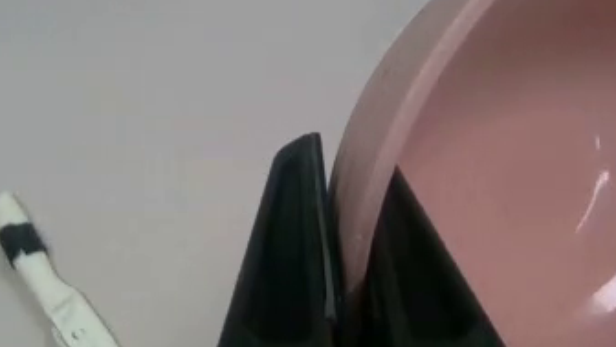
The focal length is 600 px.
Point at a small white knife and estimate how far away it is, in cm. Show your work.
Position in the image: (77, 333)
Edges: (58, 341), (97, 314)
Size in pixels = sqrt((97 - 58)^2 + (341 - 314)^2) = 47 px
Actual size ≈ 2.7 cm
Distance = focal length * actual size / size in pixels = 600 * 2.7 / 47 = 34.5 cm
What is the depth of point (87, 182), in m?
0.439
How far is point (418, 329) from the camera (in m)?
0.077
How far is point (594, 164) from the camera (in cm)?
15.6
